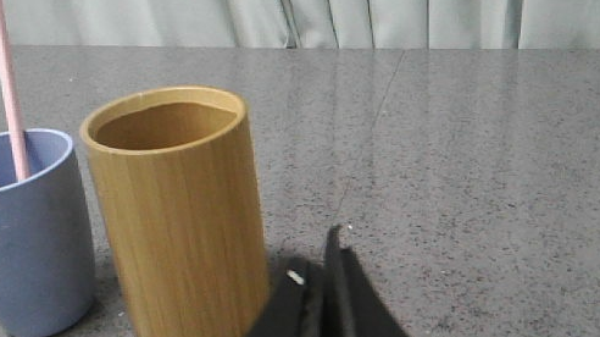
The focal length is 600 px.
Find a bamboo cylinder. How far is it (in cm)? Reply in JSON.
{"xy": [171, 153], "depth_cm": 26.8}
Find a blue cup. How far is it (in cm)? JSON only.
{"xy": [16, 236], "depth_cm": 30.9}
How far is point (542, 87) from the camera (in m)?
0.63
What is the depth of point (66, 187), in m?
0.33
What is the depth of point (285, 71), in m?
0.74
